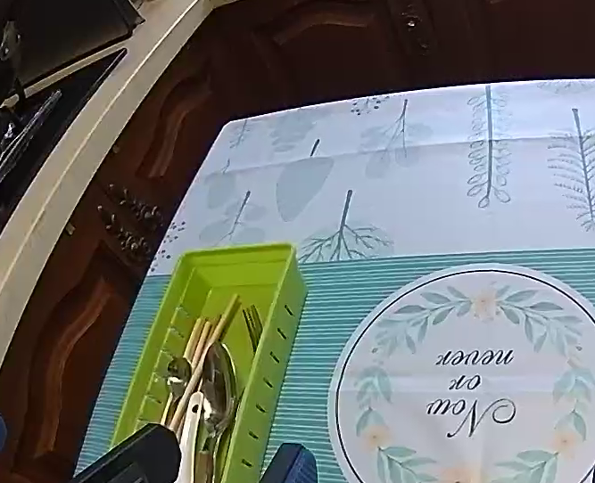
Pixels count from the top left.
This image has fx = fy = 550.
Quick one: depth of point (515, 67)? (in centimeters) about 82.9 centimeters
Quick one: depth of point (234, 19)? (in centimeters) about 89.8 centimeters
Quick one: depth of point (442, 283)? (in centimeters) about 40.4 centimeters
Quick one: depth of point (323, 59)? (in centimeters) about 92.2 centimeters
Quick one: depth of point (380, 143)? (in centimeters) about 54.6 centimeters
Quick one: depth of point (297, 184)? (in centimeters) about 55.4 centimeters
